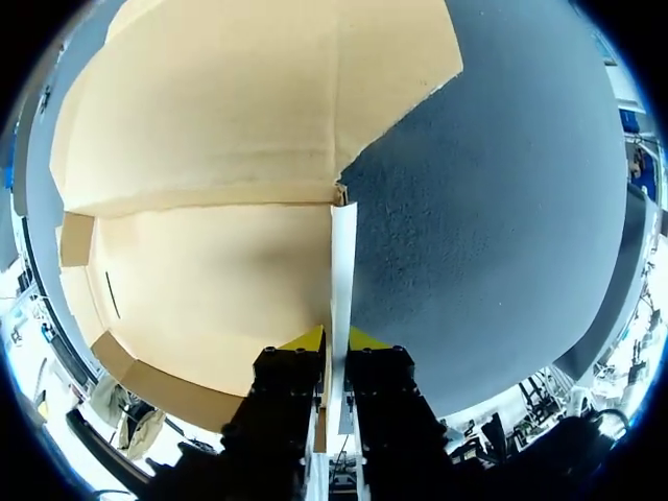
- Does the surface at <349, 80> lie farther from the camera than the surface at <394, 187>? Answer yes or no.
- no
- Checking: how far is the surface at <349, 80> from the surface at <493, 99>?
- 7.8 cm
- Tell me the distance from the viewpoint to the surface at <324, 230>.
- 9.4 cm
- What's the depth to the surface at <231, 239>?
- 9.7 cm
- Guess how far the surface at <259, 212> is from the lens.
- 9.2 cm
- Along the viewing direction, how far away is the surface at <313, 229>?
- 9.4 cm
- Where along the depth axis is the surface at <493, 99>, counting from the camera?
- 7.2 cm
